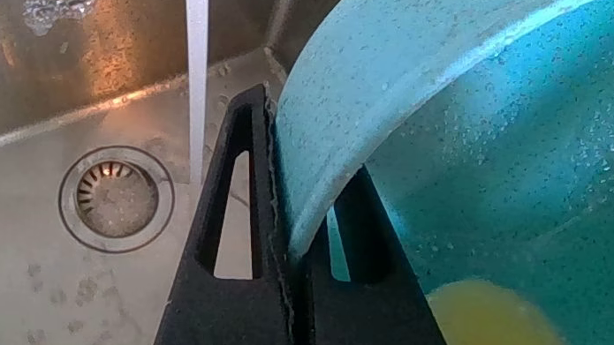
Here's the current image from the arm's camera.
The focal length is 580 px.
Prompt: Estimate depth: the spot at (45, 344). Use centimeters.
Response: The camera is 50.0 centimeters from the spot at (45, 344).

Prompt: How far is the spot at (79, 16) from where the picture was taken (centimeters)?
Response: 47.0 centimeters.

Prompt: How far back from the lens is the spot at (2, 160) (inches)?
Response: Approximately 21.7 inches.

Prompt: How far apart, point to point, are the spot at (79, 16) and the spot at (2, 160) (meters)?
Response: Estimated: 0.190 meters.

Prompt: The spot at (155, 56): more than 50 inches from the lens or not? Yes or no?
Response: No

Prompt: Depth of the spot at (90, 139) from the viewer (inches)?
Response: It's roughly 23.1 inches from the lens.

